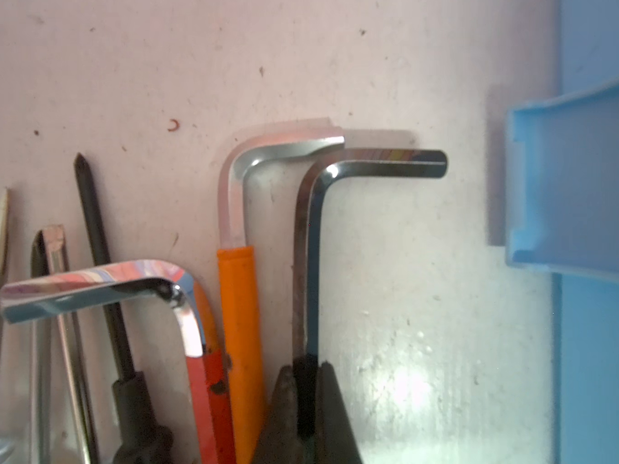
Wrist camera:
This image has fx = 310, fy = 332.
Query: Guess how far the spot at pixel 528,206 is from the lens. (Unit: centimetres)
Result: 9.6 centimetres
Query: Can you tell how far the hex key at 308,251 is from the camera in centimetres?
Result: 9.6 centimetres
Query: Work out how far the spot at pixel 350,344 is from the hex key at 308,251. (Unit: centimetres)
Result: 3.4 centimetres
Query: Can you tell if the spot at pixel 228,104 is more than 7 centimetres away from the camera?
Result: yes
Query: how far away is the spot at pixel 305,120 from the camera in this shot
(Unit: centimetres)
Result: 9.9 centimetres
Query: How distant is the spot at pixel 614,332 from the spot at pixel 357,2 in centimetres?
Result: 11.6 centimetres
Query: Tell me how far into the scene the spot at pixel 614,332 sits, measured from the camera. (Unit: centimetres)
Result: 8.4 centimetres
